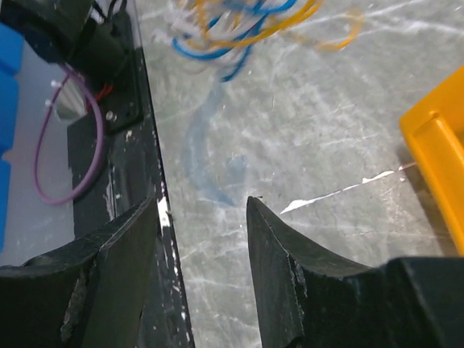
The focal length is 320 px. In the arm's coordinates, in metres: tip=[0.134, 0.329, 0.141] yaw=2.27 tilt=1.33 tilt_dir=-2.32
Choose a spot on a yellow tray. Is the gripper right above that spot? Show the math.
Yellow tray: at (432, 126)
Going straight down, the gripper lands at: (274, 249)
Error right in the picture ~ 0.119 m
Error up in the picture ~ 0.061 m
Picture right, in the arm's axes = (cos(yaw), sin(yaw)) = (cos(2.27), sin(2.27)) = (-0.644, 0.765)
Picture up, in the arm's axes = (-sin(yaw), cos(yaw)) = (-0.765, -0.644)
Move = error right * picture right + error up * picture up = 0.119 * (-0.644, 0.765) + 0.061 * (-0.765, -0.644) = (-0.123, 0.052) m
Goal = tip + move = (0.134, 0.329) + (-0.123, 0.052) = (0.011, 0.381) m
Distance to move = sqrt((-0.123)**2 + 0.052**2) = 0.134 m
Lined up (within 0.02 m)? 0.134 >= 0.02, so no
